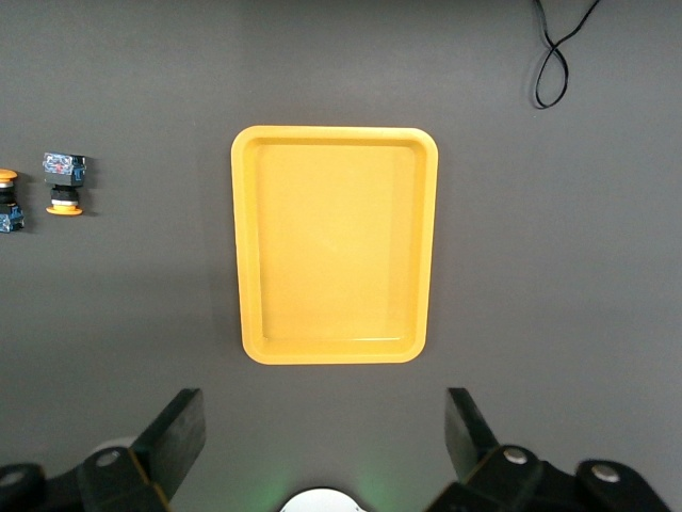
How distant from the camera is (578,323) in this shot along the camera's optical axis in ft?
2.105

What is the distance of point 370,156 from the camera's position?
1.835 feet

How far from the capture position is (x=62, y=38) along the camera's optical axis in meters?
0.506

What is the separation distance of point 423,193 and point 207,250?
31.1cm

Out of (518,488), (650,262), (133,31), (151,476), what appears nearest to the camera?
(518,488)

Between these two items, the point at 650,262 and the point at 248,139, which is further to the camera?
the point at 650,262

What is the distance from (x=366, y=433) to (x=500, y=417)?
0.224m

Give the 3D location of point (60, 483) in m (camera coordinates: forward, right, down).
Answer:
(0.103, -0.072, 0.057)

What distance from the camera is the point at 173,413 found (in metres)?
0.130

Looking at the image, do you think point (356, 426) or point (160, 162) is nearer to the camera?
point (160, 162)

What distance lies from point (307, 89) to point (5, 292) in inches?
20.35

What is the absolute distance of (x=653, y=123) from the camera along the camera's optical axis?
566 mm

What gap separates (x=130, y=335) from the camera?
2.009ft

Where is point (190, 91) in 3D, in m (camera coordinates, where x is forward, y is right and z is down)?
(0.528, -0.198, -0.214)

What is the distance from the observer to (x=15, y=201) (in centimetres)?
54.6

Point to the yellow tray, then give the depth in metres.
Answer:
[334,245], 0.588 metres

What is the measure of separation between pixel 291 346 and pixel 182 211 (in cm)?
24.9

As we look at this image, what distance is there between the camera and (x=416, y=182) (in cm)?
56.9
